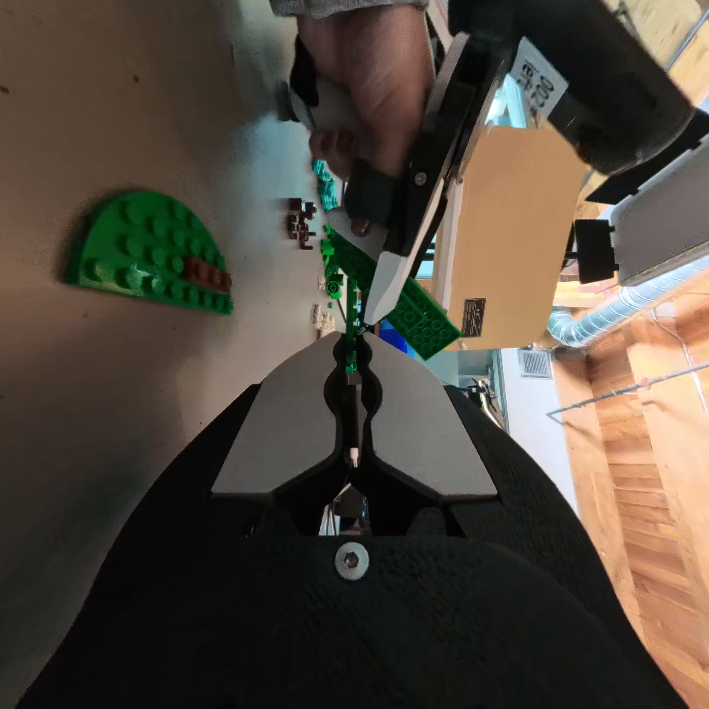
- depth to the surface at (x=600, y=314) (mm): 2538
- which farther the surface at (x=583, y=475) or the surface at (x=568, y=109): surface at (x=583, y=475)
- distance from camera to the surface at (x=569, y=95) (mm): 135
- distance camera to the surface at (x=113, y=486) (mm): 78
- the surface at (x=413, y=151) depth estimate (mm): 133
